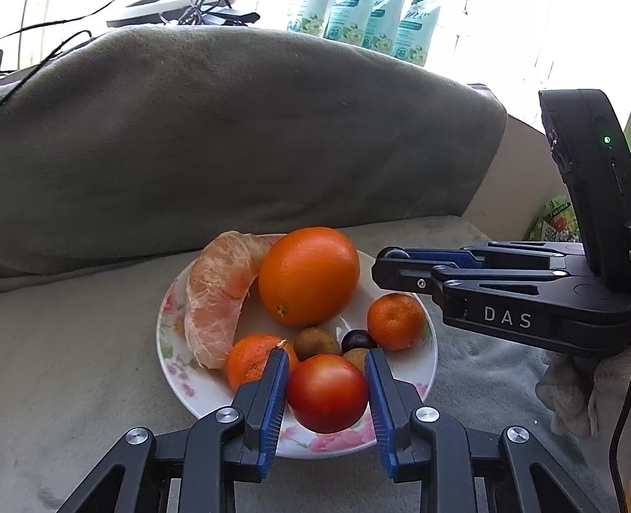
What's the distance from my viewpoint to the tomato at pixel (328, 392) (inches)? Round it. Depth: 4 inches.
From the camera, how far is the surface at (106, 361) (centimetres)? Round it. The surface at (106, 361) sits about 16 centimetres away.
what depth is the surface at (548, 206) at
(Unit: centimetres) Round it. The surface at (548, 206) sits about 57 centimetres away.
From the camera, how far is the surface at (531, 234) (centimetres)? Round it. Looks like 62 centimetres.
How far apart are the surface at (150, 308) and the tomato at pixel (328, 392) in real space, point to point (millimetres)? roughly 169 millimetres
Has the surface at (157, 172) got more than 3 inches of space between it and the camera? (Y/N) Y
